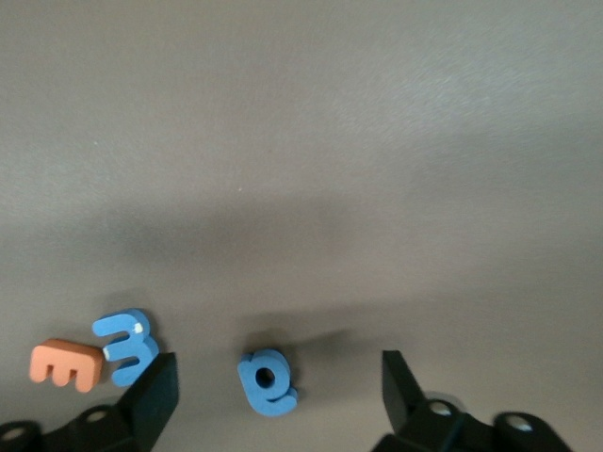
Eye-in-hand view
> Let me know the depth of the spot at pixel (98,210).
17.6 centimeters
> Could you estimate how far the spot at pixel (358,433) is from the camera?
19.1 centimeters
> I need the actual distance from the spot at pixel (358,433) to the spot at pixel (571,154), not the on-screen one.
17.3 centimeters
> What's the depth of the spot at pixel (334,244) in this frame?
17.6 centimeters
